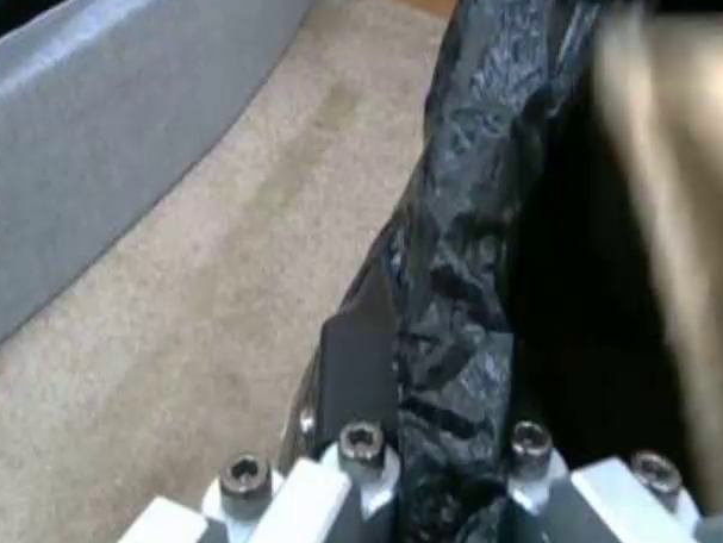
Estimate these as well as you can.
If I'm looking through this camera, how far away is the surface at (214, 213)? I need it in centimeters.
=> About 64.8 cm from the camera.
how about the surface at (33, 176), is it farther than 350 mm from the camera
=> yep
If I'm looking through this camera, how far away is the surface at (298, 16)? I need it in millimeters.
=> Somewhere near 841 mm.
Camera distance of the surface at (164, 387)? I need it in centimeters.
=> 52.6 cm from the camera.
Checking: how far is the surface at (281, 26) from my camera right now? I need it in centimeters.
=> Around 79.2 cm.
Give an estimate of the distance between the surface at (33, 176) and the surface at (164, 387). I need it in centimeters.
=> Approximately 17.8 cm.
